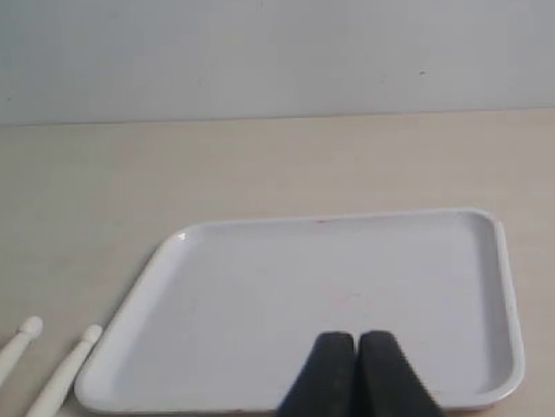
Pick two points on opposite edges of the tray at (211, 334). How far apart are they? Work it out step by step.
Actual size ≈ 26.2 cm
Edge pixels: (115, 314), (514, 307)
Size in pixels = sqrt((514 - 115)^2 + (314 - 307)^2) = 399 px
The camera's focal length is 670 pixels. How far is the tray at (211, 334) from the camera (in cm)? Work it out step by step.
Distance from the camera = focal length * actual size / size in pixels = 670 * 26.2 / 399 = 44.0 cm
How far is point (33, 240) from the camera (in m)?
0.582
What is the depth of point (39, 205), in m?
0.637
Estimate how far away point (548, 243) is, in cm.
47.7
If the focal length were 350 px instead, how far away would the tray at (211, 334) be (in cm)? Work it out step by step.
Distance from the camera = focal length * actual size / size in pixels = 350 * 26.2 / 399 = 23.0 cm
